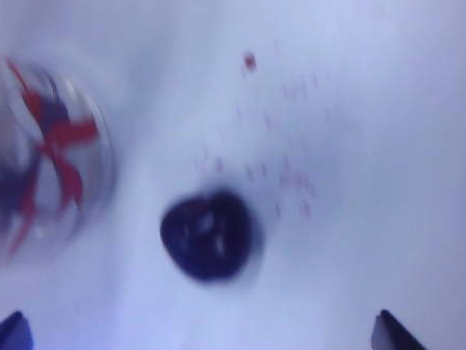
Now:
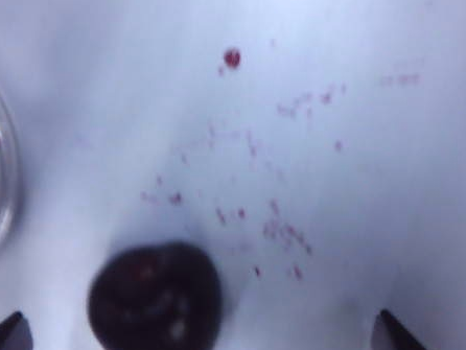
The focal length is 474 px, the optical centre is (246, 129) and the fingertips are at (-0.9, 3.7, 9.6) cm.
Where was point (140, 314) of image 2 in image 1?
[195, 232]
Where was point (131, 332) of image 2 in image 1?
[189, 243]
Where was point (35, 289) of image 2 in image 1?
[126, 235]
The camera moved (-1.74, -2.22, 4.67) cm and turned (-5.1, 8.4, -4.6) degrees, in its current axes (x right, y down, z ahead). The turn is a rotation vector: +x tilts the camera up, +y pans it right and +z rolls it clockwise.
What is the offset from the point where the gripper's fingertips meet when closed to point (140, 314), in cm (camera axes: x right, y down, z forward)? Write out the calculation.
Match in image 1: (195, 232)
Lens distortion: small
Without the rotation = (195, 232) rotated by (5.1, -8.4, 4.6) degrees = (118, 183)
Parallax in y = 183 - 314 = -131 px
Pixels from centre = 183 - 129 = 54 px
Depth = (focal length * move down - pixels from centre * move ahead) / parallax = (474 * (-2.22) - 54 * 4.67) / (-131) = (-1052.28 - 252.18) / (-131) = -1304.46 / (-131) = 10.0 cm
Right of the camera = (x - centre x) * depth / focal length = (140 - 246) * 10.0 / 474 = -2.2 cm
Down from the camera = (y - centre y) * depth / focal length = (314 - 129) * 10.0 / 474 = 3.9 cm
Offset = (right, down, depth) - fingertips = (-2.2, 3.9, 10.0) - (-0.9, 3.7, 9.6) = (-1.3, 0.2, 0.4) cm
Would closing now pinch that exact spot? yes
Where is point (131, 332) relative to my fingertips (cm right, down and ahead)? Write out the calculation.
Match in image 1: (189, 243)
Lens distortion: small
Without the rotation = (189, 243) rotated by (5.1, -8.4, 4.6) degrees = (111, 194)
Parallax in y = 194 - 332 = -138 px
Pixels from centre = 194 - 129 = 65 px
Depth = (focal length * move down - pixels from centre * move ahead) / parallax = (474 * (-2.22) - 65 * 4.67) / (-138) = (-1052.28 - 303.55) / (-138) = -1355.83 / (-138) = 9.8 cm
Right of the camera = (x - centre x) * depth / focal length = (131 - 246) * 9.8 / 474 = -2.4 cm
Down from the camera = (y - centre y) * depth / focal length = (332 - 129) * 9.8 / 474 = 4.2 cm
Offset = (right, down, depth) - fingertips = (-2.4, 4.2, 9.8) - (-0.9, 3.7, 9.6) = (-1.5, 0.5, 0.2) cm
Would closing now pinch that exact spot? yes
